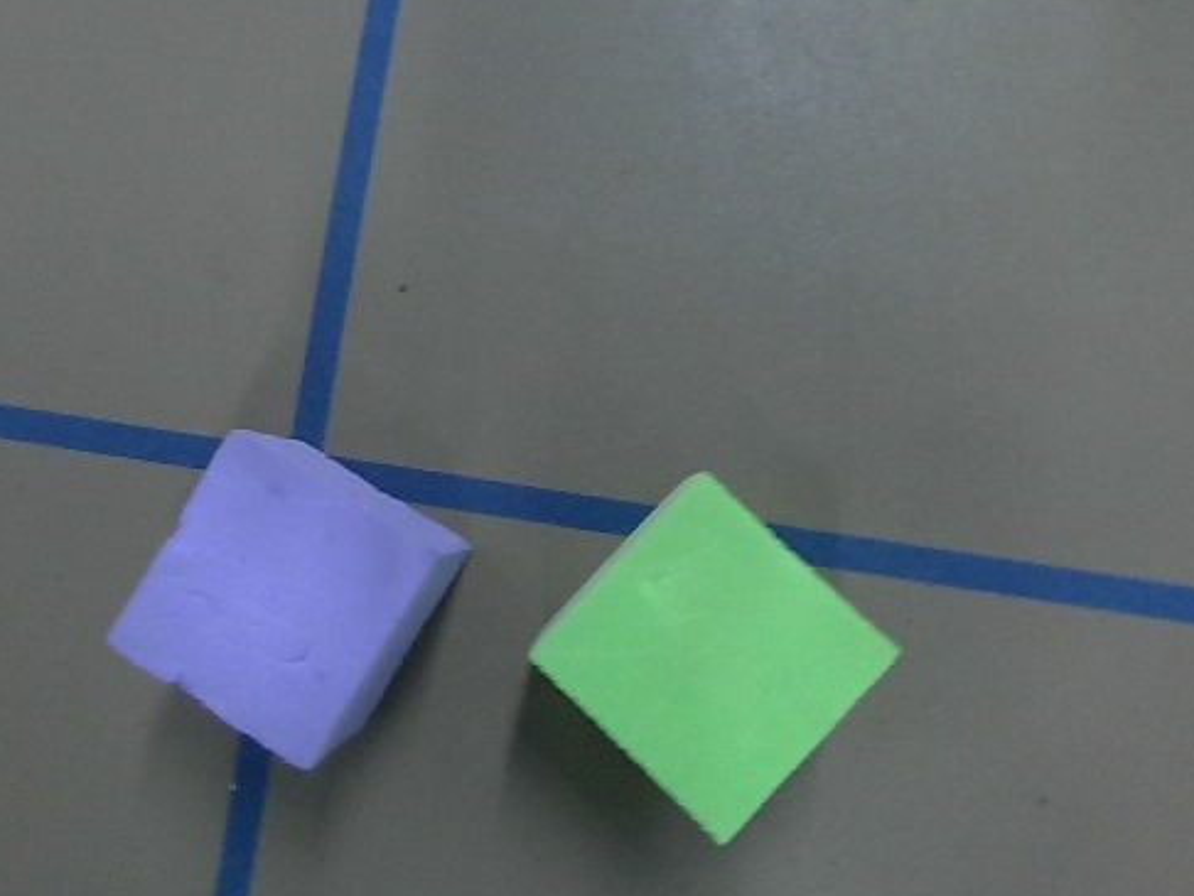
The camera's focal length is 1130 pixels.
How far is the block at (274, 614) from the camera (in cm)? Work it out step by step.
Physical size ≈ 5.9 cm
Opposite edges: (216, 713), (357, 477)
Size in the image = √((357 - 216)² + (713 - 477)²) = 275 px
Depth = focal length · physical size / size in the image = 1130 · 5.9 / 275 = 24.2 cm
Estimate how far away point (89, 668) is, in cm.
31.0
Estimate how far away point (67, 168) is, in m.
0.32
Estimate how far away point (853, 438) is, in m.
0.29
